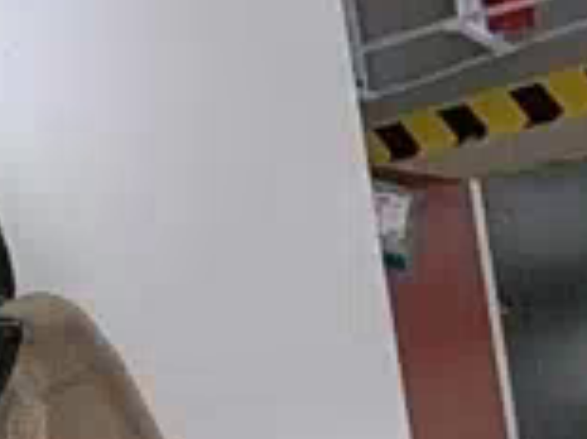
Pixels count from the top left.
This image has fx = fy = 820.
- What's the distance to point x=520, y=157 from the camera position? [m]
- 2.54 m
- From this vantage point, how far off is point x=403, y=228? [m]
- 2.13 m
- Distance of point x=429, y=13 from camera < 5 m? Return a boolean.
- true
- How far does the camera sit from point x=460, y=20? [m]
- 1.74 m
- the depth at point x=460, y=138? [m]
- 2.16 m
